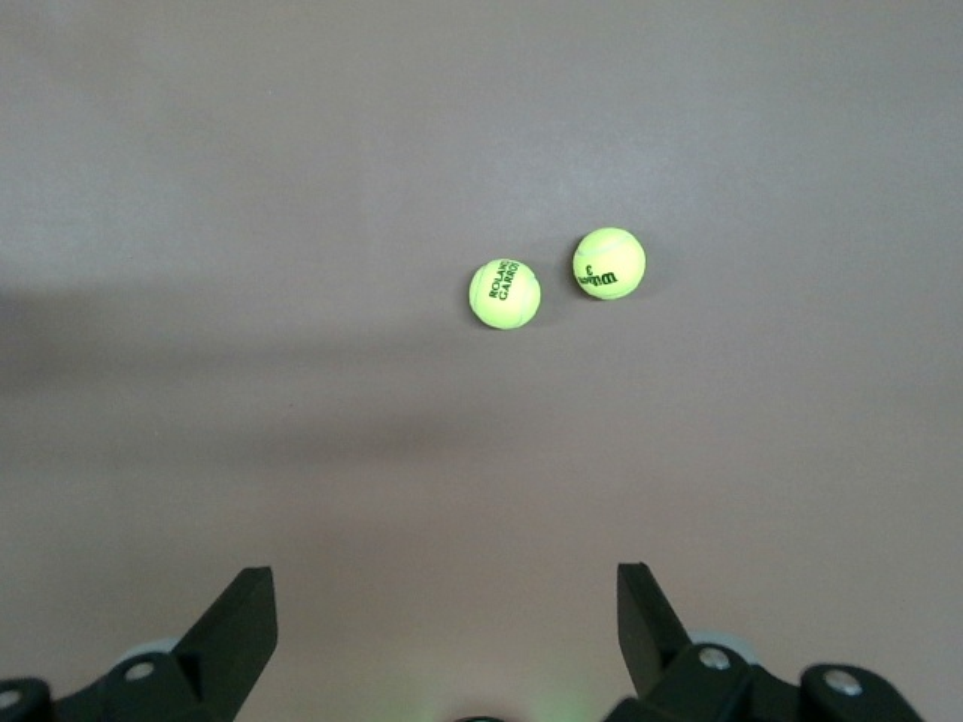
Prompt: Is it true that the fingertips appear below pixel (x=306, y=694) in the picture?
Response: no

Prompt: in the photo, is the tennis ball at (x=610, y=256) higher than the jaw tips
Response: yes

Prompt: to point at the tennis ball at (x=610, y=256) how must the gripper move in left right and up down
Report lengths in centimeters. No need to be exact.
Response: 13 centimetres right / 11 centimetres up

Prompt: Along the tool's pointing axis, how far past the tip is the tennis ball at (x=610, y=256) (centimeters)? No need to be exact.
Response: 38 centimetres

